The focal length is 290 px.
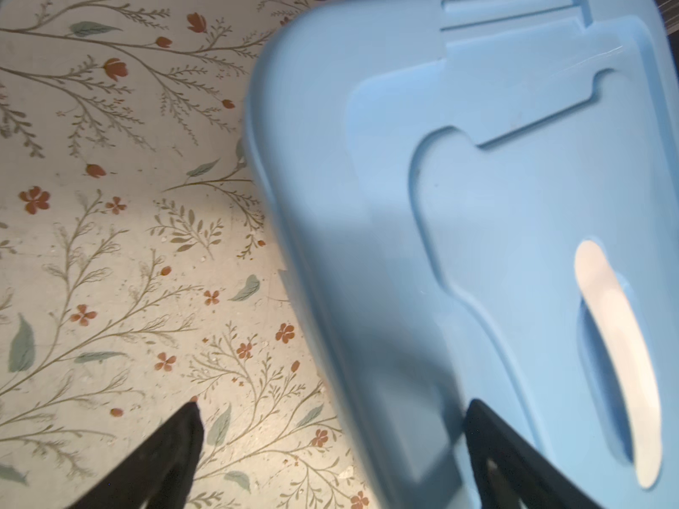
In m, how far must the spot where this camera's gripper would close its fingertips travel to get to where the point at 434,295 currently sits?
0.053

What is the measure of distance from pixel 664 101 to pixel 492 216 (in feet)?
0.550

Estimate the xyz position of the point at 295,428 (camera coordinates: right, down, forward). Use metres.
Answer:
(-0.039, 0.143, 0.250)

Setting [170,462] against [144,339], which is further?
[144,339]

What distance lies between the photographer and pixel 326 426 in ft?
0.857

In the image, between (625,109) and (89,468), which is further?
(89,468)

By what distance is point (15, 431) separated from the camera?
0.179 m

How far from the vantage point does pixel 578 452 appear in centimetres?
13.4

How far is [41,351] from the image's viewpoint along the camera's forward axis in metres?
0.186

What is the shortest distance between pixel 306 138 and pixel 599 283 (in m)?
0.155

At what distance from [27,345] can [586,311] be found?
32.8 centimetres

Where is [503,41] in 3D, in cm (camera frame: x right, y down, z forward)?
(7.1, -8.6, 12.5)

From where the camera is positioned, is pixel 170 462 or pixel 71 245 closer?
pixel 170 462

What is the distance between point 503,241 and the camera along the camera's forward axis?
0.388 feet

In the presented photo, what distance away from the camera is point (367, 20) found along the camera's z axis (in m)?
0.093

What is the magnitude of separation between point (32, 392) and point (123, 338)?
0.188ft

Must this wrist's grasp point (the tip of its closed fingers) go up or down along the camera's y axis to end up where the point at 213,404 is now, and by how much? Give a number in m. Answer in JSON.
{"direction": "down", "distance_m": 0.062}

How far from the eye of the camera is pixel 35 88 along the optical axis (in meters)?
0.192

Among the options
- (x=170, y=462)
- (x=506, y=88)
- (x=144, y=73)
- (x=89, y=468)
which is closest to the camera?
(x=170, y=462)

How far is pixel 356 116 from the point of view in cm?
9.2

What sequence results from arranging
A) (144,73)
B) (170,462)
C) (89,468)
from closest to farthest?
(170,462)
(89,468)
(144,73)

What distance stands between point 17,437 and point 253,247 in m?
0.190

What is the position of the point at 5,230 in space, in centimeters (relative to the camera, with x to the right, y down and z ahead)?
(-22.0, -1.5, 18.2)

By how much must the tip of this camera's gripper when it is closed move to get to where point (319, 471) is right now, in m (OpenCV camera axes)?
(-0.015, 0.131, 0.161)

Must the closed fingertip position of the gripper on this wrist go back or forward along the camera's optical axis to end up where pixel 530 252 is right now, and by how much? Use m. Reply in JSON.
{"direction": "forward", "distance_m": 0.030}

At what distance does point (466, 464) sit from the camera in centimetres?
9.6

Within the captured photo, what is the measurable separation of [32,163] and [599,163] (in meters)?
0.345
